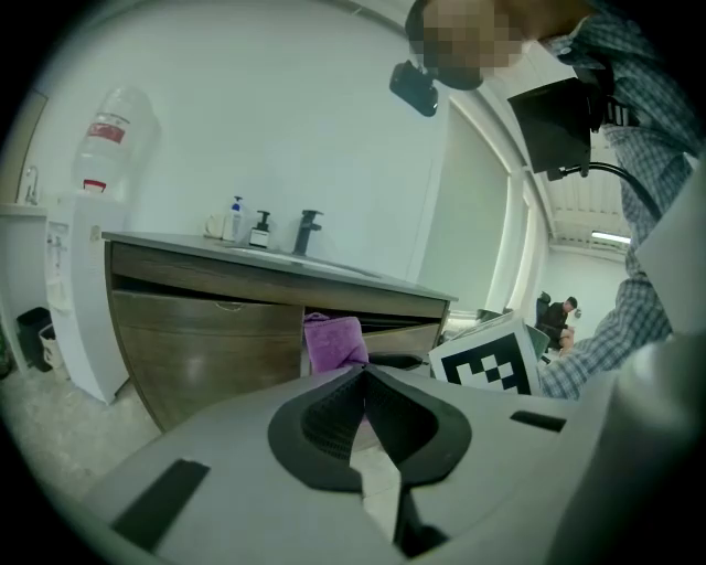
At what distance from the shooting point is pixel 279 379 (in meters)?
0.299

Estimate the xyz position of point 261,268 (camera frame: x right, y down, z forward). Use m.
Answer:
(-0.153, -0.022, 0.248)

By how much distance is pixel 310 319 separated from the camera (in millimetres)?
214

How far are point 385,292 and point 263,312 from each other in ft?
0.796

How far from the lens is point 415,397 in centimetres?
6.1

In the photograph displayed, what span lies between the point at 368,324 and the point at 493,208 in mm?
1969

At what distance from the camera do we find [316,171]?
0.673 meters

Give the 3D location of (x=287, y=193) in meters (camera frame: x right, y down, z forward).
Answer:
(-0.305, -0.389, 0.651)

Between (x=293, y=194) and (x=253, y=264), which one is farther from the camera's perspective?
(x=293, y=194)

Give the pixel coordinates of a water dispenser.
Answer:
(88, 277)

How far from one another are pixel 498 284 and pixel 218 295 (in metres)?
2.473

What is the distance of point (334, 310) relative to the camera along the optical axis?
0.322m

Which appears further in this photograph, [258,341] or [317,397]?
[258,341]

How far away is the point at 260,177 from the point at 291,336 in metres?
0.693

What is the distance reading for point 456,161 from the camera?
1.076 m

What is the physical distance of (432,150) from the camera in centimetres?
87.7

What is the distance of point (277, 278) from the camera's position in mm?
261

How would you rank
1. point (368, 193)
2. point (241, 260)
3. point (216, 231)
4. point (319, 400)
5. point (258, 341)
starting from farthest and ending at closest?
point (368, 193)
point (216, 231)
point (258, 341)
point (241, 260)
point (319, 400)

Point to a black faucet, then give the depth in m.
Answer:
(307,233), 0.638 m
